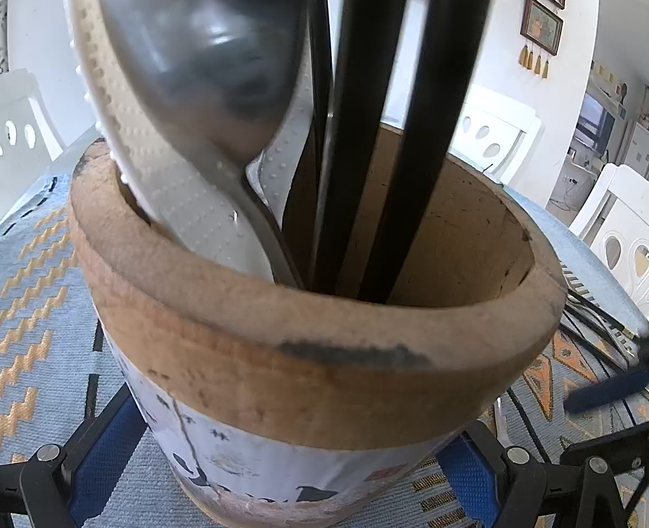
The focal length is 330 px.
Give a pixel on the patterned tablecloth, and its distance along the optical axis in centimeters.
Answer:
(2, 318), 12.8 centimeters

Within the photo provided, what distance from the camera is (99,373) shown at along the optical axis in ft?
0.414

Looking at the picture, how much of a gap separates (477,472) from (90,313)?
0.196m

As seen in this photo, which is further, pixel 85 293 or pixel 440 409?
pixel 85 293

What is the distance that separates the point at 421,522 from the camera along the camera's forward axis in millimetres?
102

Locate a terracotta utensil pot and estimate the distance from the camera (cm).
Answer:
(314,361), 3.0 cm

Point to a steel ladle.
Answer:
(206, 38)

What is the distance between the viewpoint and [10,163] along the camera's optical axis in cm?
33.2

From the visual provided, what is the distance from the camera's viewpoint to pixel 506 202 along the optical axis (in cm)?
7.1

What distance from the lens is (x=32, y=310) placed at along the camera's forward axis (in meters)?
0.141

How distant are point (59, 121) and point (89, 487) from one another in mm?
766

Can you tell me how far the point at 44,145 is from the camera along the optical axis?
1.430 feet

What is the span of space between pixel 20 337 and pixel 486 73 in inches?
52.75

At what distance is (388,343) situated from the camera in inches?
1.29

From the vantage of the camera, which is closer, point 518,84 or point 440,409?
point 440,409

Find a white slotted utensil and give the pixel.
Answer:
(174,198)

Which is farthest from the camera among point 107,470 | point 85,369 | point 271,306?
point 85,369

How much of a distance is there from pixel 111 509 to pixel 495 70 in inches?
54.38

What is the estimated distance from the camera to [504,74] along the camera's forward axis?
3.132 ft

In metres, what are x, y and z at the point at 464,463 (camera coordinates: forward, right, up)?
(0.075, 0.042, -0.054)

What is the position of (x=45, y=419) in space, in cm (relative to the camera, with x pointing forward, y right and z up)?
(9.7, -12.5, -6.9)
